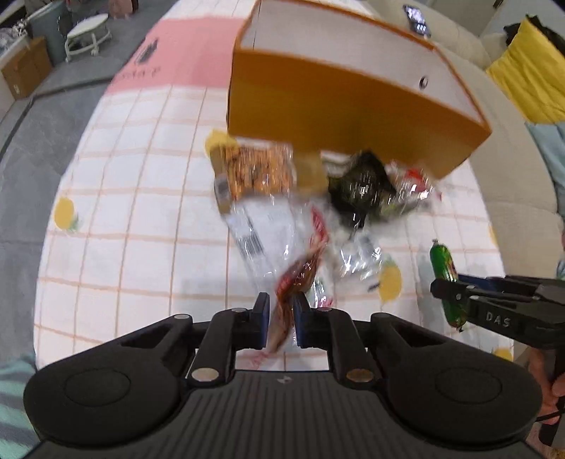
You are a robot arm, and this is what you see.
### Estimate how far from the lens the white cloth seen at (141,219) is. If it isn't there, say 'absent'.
~9 inches

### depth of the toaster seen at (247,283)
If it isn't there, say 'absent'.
absent

